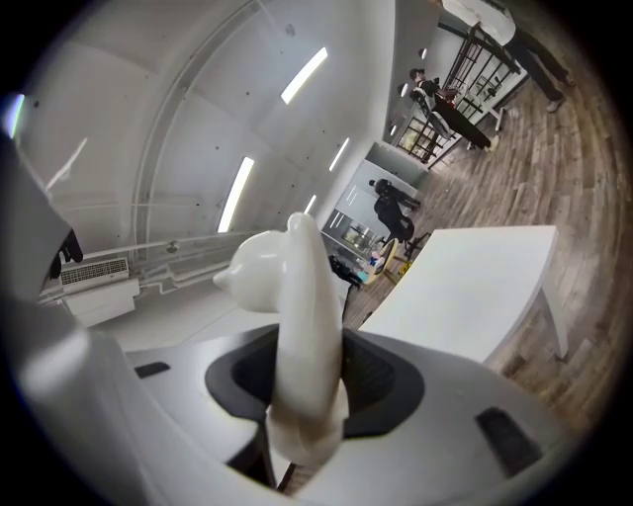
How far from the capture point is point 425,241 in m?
2.205

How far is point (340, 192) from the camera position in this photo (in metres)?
5.556

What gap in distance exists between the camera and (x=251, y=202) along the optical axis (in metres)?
3.679

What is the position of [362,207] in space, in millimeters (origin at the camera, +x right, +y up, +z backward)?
(1792, 1709, -5438)

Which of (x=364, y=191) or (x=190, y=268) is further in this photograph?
(x=364, y=191)

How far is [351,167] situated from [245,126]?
417.4 cm

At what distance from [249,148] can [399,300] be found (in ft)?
11.556

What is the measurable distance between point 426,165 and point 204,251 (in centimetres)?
722.4

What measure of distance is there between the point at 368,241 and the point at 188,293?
18.520 feet

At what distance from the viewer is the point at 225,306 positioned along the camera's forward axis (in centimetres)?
247.7

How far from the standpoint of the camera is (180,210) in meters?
2.024

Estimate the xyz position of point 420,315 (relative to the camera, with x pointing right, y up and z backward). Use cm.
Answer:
(36.1, -22.1, -42.6)

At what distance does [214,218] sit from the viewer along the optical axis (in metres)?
2.858

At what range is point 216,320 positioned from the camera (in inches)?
84.37

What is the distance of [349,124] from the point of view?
4363mm

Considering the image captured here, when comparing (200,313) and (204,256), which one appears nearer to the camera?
(200,313)

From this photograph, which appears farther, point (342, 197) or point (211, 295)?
point (342, 197)
